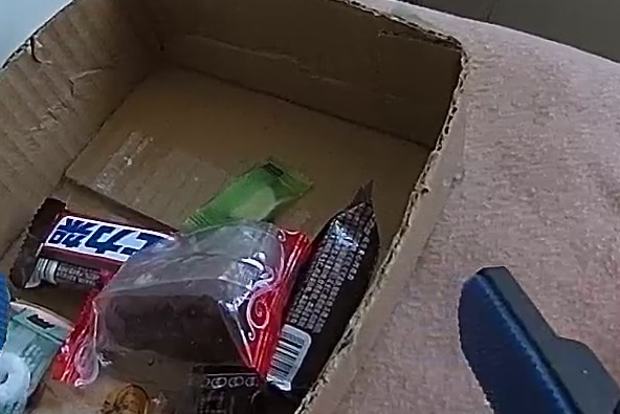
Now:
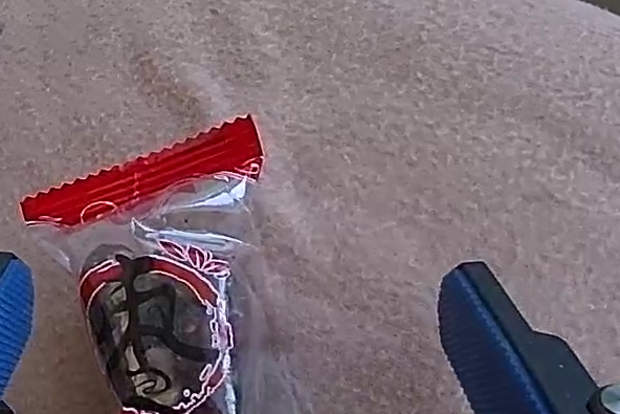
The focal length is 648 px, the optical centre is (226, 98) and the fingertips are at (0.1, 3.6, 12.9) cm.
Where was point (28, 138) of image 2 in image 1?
[550, 263]
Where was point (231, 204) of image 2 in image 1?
out of view
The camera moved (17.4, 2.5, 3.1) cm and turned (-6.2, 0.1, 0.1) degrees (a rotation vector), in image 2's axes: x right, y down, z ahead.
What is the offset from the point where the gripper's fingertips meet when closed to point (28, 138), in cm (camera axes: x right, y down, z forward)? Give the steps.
Match in image 1: (550, 263)
Lens distortion: too large to triangulate
Depth by eye ≈ 18.3 cm
Right of the camera ≈ -5.8 cm
Down from the camera ≈ 1.2 cm
Offset = (right, down, depth) − fingertips = (-5.8, 1.2, 18.3) − (0.1, 3.6, 12.9) = (-5.9, -2.4, 5.4) cm
If I closed now, would that point be between the fingertips? no
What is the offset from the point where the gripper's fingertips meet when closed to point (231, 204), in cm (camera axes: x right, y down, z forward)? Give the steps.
Match in image 1: out of view, so can't triangulate
Depth by eye ≈ 13.6 cm
Right of the camera = (x − centre x) × depth ÷ focal length = (231 − 226) × 13.6 ÷ 648 = 0.1 cm
Down from the camera = (y − centre y) × depth ÷ focal length = (204 − 98) × 13.6 ÷ 648 = 2.2 cm
Offset = (right, down, depth) − fingertips = (0.1, 2.2, 13.6) − (0.1, 3.6, 12.9) = (0.0, -1.4, 0.7) cm
If I closed now, would that point be between the fingertips? maybe
